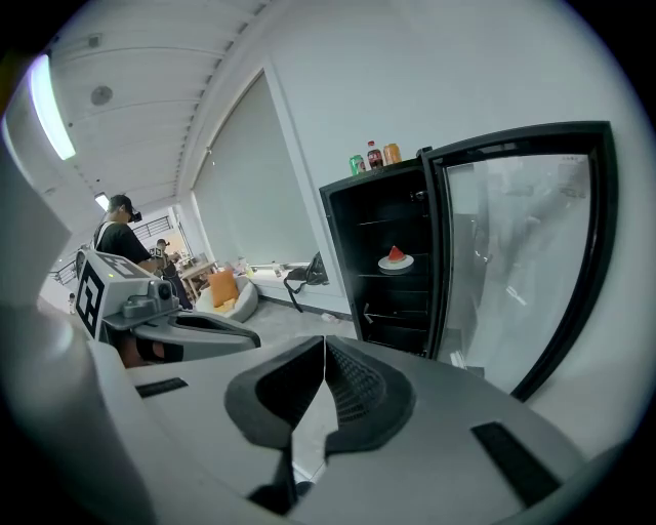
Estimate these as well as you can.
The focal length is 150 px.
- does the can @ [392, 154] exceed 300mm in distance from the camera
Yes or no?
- Yes.
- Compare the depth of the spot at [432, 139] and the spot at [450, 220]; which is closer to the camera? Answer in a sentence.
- The spot at [450, 220] sits closer.
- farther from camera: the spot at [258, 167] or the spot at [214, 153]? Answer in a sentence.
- The more distant is the spot at [214, 153].
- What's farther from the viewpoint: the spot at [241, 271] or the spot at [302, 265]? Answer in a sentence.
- That would be the spot at [241, 271].
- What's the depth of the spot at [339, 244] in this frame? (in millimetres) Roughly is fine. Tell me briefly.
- Maybe 604mm.
